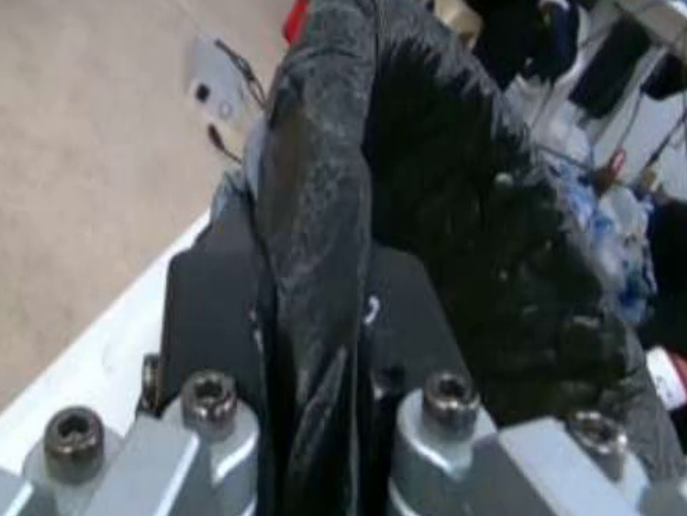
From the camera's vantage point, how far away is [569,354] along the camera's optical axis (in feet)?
0.846

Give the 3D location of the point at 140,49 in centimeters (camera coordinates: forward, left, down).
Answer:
(156.2, 48.8, -38.0)

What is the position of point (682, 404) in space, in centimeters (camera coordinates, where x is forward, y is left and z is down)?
(131.9, -59.3, 19.4)

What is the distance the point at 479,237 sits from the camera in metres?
0.246

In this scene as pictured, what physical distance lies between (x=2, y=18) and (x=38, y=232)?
506 millimetres

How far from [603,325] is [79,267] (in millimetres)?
837

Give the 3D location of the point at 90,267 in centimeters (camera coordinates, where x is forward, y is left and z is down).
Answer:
(95.8, 37.6, 1.0)

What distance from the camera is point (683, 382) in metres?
1.295

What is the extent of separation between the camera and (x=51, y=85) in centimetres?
120.4

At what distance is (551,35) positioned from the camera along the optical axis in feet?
7.038

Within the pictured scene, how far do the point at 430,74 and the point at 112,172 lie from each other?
104.7cm

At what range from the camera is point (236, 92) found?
5.450 ft

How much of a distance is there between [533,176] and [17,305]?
0.752 meters

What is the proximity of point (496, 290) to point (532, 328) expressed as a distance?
1.7 centimetres

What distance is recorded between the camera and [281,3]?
2.711 meters

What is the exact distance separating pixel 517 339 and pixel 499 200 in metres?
0.041

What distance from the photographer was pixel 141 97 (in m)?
1.413

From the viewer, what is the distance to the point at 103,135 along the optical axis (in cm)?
121.3
